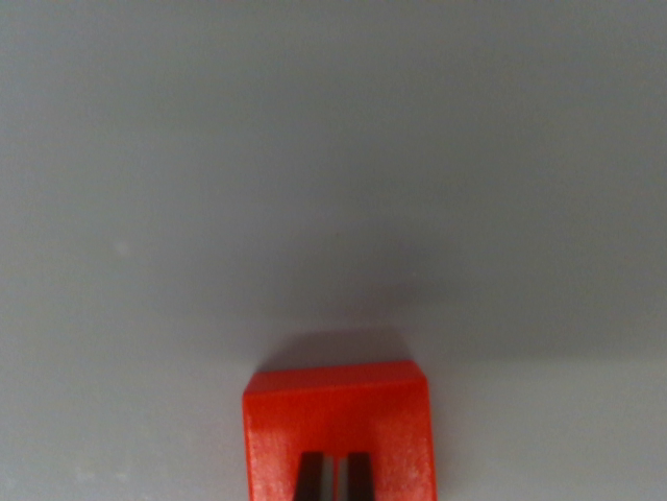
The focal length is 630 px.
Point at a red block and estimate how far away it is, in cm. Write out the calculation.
Location: (337, 411)
Endpoints: (246, 444), (431, 429)
Apparent size = √((431 − 246)² + (444 − 429)²) = 186 px
Actual size ≈ 4.3 cm
Distance = focal length × actual size / apparent size = 630 × 4.3 / 186 = 14.6 cm
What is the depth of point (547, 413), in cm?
17.2
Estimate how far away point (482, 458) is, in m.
0.17
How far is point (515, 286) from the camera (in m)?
0.17
